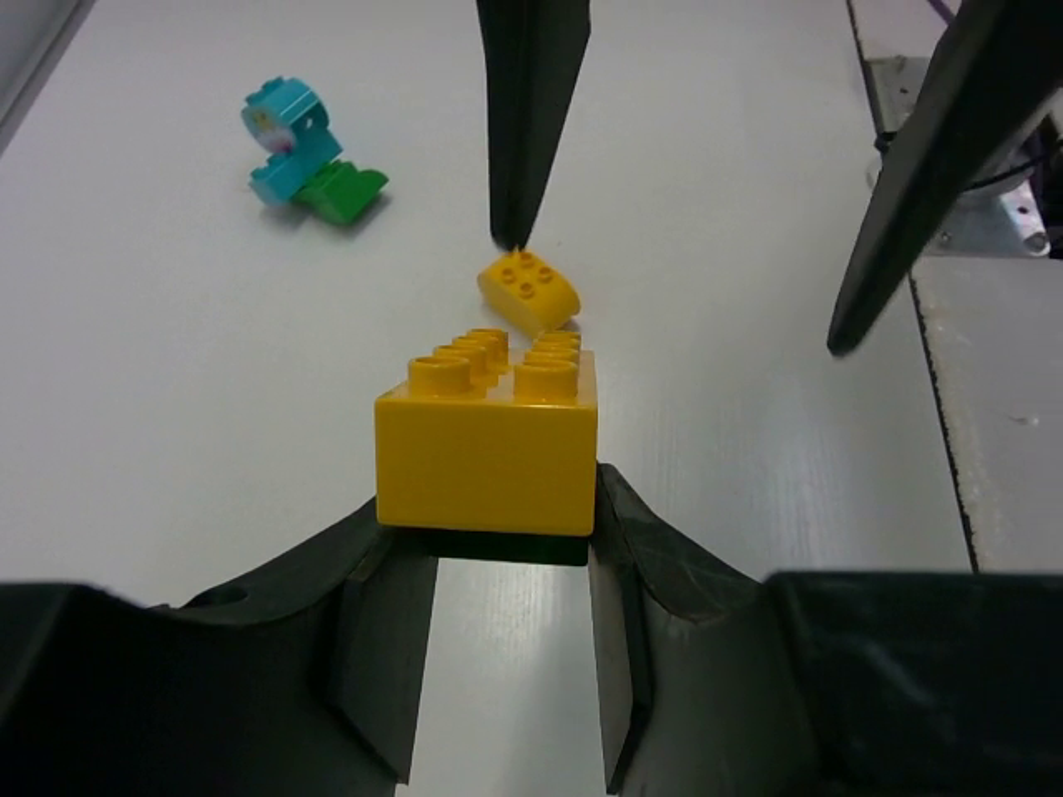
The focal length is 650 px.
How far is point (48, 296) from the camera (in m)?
0.451
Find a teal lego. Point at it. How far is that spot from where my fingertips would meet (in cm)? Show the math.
Where the fingertips would meet: pixel (510, 479), depth ≈ 14.9 cm
Teal lego: pixel (286, 117), depth ≈ 42.8 cm
Ahead = object depth − fingertip depth = 42.8 − 14.9 = 27.9 cm
Right of the fingertips ≈ -16.0 cm
Down from the fingertips ≈ -21.0 cm
Distance = √(ahead² + right² + down²) = √(27.9² + (-16.0)² + (-21.0)²) = 38.4 cm
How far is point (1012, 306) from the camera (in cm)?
41.8
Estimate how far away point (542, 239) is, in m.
0.458
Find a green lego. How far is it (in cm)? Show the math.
Position in the image: (338, 191)
Edge pixels: (322, 169), (363, 210)
Span in the image = √((363 − 322)² + (210 − 169)²) = 58 px
Physical span ≈ 3.9 cm
Depth = focal length × physical span ÷ span in the image = 650 × 3.9 ÷ 58 = 43.7 cm
